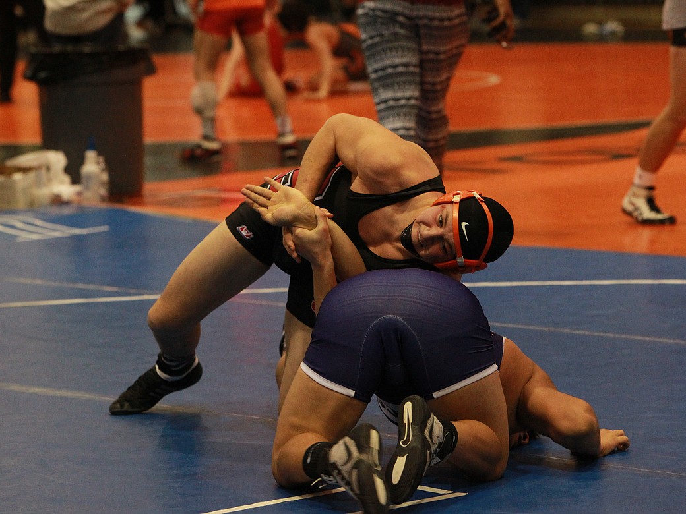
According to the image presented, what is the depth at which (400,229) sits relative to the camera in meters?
6.29

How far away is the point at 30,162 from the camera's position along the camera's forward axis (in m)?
14.7

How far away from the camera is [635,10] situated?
49.4m

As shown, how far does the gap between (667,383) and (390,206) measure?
59.9 inches

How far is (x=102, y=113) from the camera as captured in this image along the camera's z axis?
15.2m

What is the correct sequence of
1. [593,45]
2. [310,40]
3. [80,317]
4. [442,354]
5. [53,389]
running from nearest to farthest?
[442,354] → [53,389] → [80,317] → [310,40] → [593,45]

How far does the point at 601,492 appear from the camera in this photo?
5.81 meters

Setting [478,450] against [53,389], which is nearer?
[478,450]

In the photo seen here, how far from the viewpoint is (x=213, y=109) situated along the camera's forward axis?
17.8m

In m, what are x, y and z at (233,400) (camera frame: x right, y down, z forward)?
(-0.34, 0.45, 7.42)

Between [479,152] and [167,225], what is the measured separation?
5615mm

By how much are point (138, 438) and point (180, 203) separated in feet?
26.2

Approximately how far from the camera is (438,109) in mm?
11419

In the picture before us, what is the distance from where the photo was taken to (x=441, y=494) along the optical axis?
19.3 feet

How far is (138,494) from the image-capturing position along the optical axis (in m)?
5.85

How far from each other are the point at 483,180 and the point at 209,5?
8.31ft

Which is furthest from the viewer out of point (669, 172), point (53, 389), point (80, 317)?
point (669, 172)

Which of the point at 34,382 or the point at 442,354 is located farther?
the point at 34,382

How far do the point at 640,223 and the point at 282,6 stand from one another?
14088 millimetres

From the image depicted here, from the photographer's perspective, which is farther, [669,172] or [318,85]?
[318,85]

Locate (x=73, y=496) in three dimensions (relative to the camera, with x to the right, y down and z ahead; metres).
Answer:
(-0.66, 0.59, 5.83)

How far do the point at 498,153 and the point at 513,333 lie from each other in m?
9.61

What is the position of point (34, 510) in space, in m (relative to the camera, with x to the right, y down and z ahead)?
(-0.73, 0.60, 5.64)
